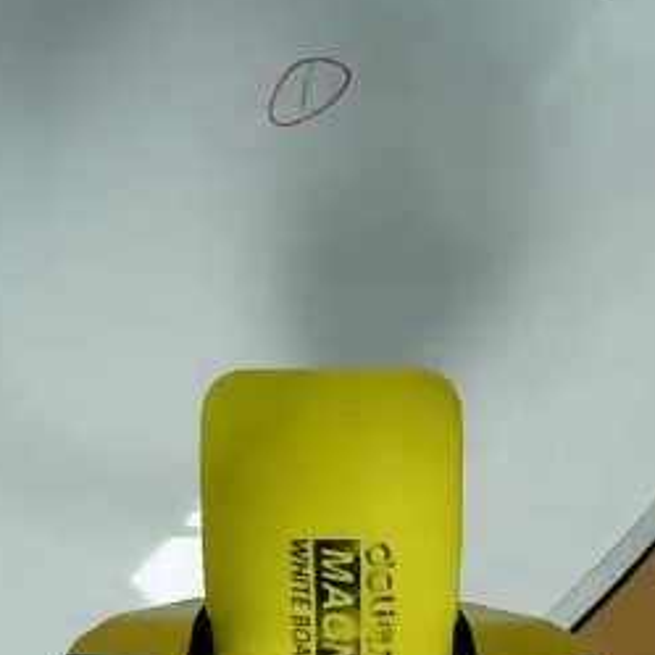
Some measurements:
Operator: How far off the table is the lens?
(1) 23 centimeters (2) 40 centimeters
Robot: 1
